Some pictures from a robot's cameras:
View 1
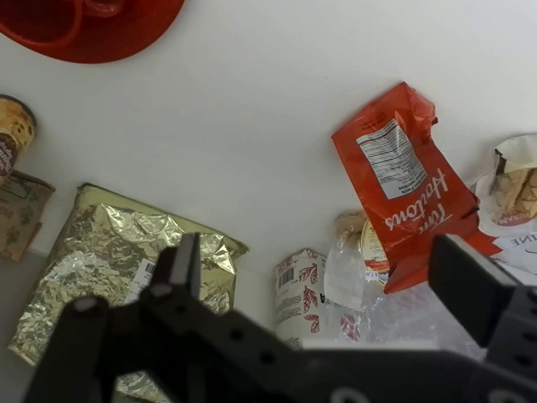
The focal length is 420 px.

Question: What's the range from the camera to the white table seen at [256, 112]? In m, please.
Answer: 0.498m

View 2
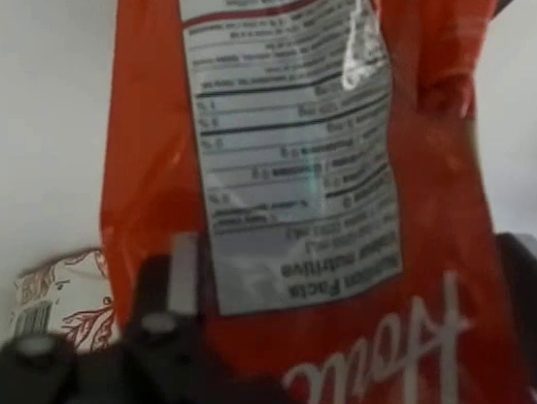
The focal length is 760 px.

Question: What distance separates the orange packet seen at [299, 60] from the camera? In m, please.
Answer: 0.162m

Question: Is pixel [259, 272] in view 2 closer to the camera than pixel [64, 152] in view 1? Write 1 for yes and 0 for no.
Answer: 1

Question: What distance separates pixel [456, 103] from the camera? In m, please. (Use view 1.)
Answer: 0.469m

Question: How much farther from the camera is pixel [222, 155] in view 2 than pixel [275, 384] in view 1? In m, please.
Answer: 0.081m

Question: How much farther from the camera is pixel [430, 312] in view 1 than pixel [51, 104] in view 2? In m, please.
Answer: 0.343m

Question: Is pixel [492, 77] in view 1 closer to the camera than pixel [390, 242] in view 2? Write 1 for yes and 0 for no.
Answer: 0

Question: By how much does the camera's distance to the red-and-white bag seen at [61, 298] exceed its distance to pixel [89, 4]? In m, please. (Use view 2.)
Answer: 0.163m

